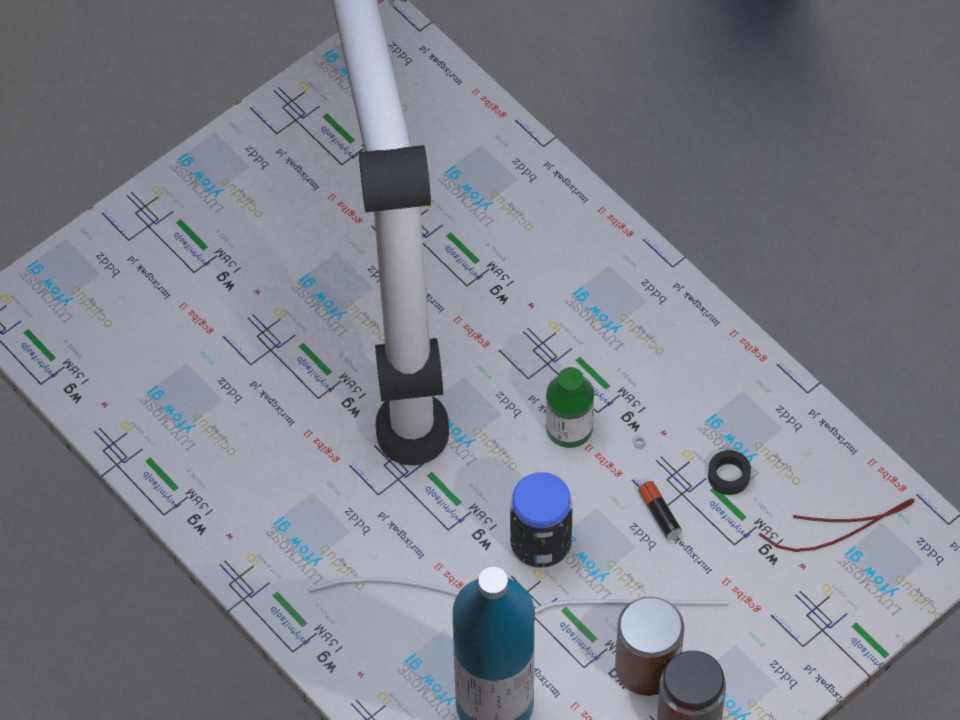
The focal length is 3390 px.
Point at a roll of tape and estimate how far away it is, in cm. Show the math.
Pixel: (732, 460)
Endpoints: (729, 450), (729, 494)
Size in the image = 494 - 450 = 44 px
Physical size ≈ 5.4 cm
Distance from the camera = focal length · physical size / size in the image = 3390 · 5.4 / 44 = 416.0 cm
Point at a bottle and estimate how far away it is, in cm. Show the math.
Pixel: (569, 408)
Endpoints: (546, 407), (593, 407)
Size in the image = 593 - 546 = 47 px
Physical size ≈ 5.4 cm
Distance from the camera = focal length · physical size / size in the image = 3390 · 5.4 / 47 = 389.5 cm
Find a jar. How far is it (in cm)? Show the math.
Pixel: (692, 688)
Endpoints: (660, 685), (725, 685)
Size in the image = 725 - 660 = 65 px
Physical size ≈ 7.1 cm
Distance from the camera = focal length · physical size / size in the image = 3390 · 7.1 / 65 = 370.3 cm
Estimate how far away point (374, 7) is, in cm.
377.1
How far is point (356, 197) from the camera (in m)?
4.147
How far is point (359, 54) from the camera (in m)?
3.714
